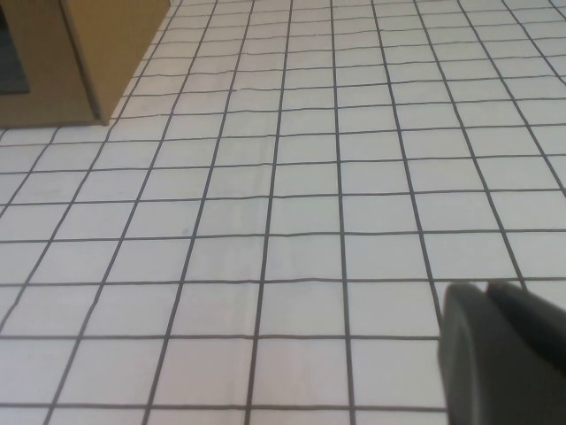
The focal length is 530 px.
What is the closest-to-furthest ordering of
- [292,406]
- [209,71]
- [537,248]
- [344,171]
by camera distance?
[292,406] < [537,248] < [344,171] < [209,71]

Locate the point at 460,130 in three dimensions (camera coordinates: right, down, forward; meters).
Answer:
(0.135, -0.064, 0.393)

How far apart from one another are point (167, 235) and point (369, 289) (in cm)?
13.2

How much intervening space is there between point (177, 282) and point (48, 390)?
3.34 inches

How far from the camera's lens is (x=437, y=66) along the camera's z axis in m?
0.47

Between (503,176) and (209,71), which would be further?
(209,71)

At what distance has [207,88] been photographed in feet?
1.57

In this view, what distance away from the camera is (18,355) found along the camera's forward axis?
0.924 ft

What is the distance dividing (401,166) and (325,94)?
11.7cm

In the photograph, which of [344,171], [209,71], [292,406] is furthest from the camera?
[209,71]

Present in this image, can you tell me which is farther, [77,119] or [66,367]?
[77,119]

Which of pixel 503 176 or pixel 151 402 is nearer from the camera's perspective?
pixel 151 402

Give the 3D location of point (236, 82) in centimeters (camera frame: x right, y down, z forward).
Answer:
(-3.5, -12.2, 48.3)

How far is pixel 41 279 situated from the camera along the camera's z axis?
321mm

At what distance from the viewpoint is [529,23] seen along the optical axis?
1.674 ft

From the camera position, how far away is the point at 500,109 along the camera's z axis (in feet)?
1.34

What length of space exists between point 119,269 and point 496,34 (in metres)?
0.40

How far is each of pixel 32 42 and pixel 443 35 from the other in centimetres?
35.7

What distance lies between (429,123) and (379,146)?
47 mm

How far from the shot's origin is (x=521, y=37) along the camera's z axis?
0.49 m

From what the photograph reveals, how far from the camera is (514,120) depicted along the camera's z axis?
0.40 m

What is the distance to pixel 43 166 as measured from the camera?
0.41 metres

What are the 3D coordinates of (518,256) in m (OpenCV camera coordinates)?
(0.134, 0.021, 0.298)
